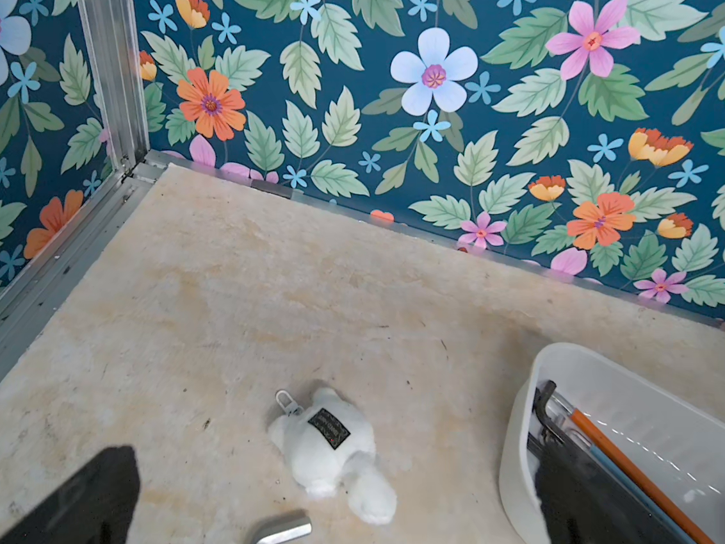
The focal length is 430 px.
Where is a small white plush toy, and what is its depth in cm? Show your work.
Location: (321, 436)
Endpoints: (299, 484), (374, 439)
Apparent size = sqrt((374 - 299)**2 + (484 - 439)**2) = 87 px
True size ~ 6.2 cm
Distance from the camera = focal length * true size / apparent size = 430 * 6.2 / 87 = 30.6 cm
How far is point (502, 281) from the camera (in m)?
0.53
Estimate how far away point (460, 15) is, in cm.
41.5
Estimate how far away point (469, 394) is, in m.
0.41
